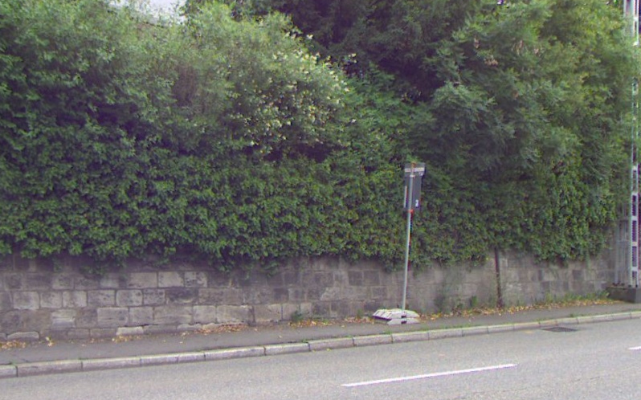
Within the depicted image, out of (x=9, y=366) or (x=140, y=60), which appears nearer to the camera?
(x=9, y=366)

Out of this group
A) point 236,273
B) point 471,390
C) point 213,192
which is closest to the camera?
point 471,390

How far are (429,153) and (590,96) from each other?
5.44m

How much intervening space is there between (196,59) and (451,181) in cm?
756

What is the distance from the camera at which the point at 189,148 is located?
512 inches

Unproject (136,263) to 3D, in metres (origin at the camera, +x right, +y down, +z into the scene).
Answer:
(-2.93, 0.97, 12.34)

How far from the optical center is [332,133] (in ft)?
49.3

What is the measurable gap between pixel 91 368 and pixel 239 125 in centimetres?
491

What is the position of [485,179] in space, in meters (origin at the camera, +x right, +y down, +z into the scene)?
(3.45, -0.41, 18.46)

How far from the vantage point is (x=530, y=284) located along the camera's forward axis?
20.4 metres

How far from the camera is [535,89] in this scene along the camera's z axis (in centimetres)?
1910

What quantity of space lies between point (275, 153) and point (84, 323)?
16.3 ft

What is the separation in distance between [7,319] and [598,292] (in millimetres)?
16335

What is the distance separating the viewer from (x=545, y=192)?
66.3 feet

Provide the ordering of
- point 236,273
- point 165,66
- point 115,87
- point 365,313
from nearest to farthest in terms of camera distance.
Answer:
point 115,87, point 165,66, point 236,273, point 365,313

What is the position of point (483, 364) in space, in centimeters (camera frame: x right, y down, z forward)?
(192, 194, 1032)

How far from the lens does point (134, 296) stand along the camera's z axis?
12.2m

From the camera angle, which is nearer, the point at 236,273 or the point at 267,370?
the point at 267,370

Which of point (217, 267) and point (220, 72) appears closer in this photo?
point (220, 72)

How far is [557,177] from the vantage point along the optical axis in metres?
20.4

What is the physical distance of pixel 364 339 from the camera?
13.6 m

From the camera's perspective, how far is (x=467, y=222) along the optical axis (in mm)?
18331

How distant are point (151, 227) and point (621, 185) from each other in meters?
14.9
